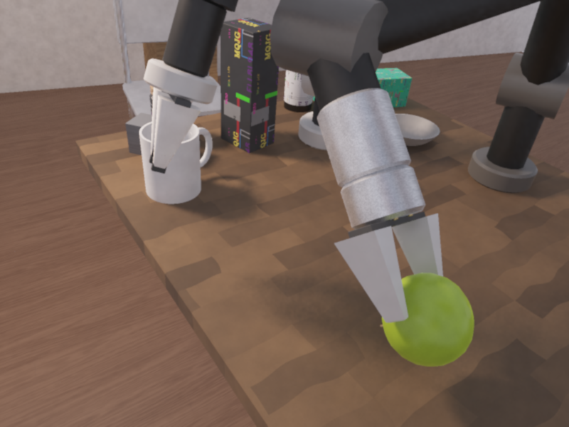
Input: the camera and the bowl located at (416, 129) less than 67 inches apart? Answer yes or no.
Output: yes
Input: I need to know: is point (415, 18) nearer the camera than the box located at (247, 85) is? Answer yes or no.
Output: yes
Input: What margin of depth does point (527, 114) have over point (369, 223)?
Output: 11.8 inches
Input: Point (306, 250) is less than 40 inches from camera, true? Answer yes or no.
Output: yes
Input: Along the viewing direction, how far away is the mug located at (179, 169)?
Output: 25.2 inches
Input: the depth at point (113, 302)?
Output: 65.6 inches
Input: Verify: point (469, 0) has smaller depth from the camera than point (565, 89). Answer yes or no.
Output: yes
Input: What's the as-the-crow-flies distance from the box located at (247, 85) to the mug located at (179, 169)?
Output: 7.8 inches
